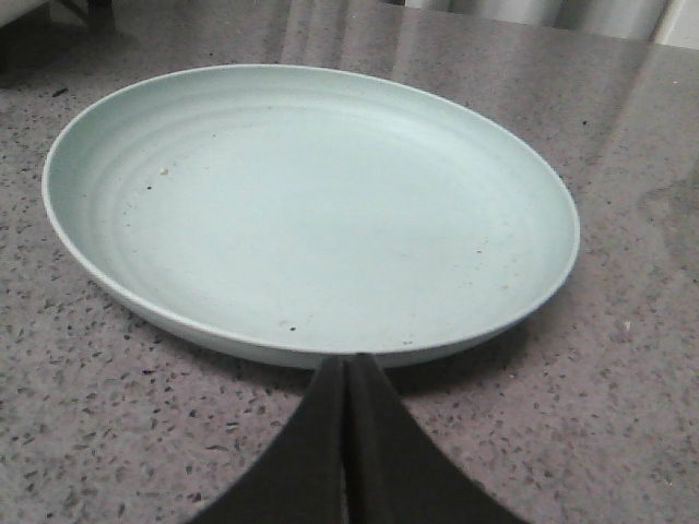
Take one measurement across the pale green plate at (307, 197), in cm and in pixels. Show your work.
Real size ≈ 18.3 cm
Opposite edges: (41, 179), (577, 256)
Size in the image = sqrt((577 - 41)^2 + (256 - 179)^2) = 542 px
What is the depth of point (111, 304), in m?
0.18
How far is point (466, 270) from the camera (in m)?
0.21
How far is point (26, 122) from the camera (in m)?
0.26
